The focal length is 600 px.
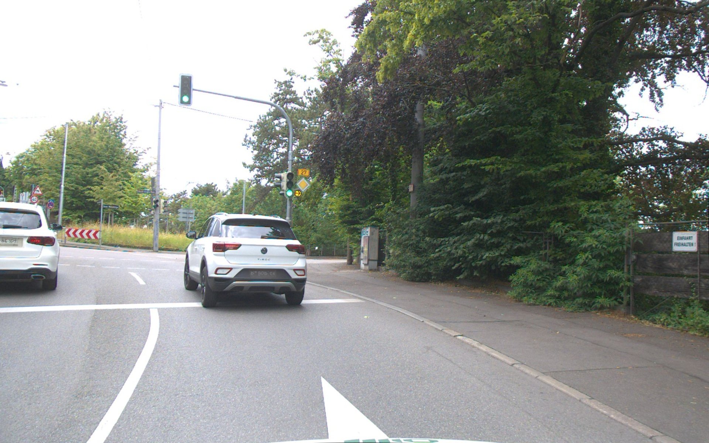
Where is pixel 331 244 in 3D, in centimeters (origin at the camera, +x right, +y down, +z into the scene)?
(-272, 244, 5629)

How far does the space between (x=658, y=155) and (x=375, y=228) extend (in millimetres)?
8711

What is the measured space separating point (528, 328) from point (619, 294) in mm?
2276

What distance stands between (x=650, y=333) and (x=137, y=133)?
2178 inches

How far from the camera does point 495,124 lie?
13.0 m

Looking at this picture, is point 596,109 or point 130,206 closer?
point 596,109

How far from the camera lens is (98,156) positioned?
54.8 metres

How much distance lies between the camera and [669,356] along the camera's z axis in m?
6.85

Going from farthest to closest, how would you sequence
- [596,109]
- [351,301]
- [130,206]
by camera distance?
[130,206] > [596,109] > [351,301]

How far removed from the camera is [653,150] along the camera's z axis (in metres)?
17.0

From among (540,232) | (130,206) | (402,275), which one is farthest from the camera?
(130,206)

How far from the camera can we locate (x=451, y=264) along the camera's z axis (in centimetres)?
1445

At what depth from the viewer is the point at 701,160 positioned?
15.5 m

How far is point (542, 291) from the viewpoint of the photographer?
38.7 ft

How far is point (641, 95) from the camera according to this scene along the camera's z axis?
78.3 ft

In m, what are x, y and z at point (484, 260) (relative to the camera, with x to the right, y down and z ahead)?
(2.69, 0.88, 12.89)

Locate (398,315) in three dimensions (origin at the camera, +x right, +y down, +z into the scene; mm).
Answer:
(632, 1524, 9789)

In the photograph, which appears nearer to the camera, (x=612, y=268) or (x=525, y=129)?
(x=612, y=268)

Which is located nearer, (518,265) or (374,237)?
(518,265)

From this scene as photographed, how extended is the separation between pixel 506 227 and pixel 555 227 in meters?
1.36

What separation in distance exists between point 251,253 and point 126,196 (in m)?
44.9

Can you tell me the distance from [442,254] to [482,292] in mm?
1637

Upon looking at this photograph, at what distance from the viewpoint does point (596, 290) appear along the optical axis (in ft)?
34.8
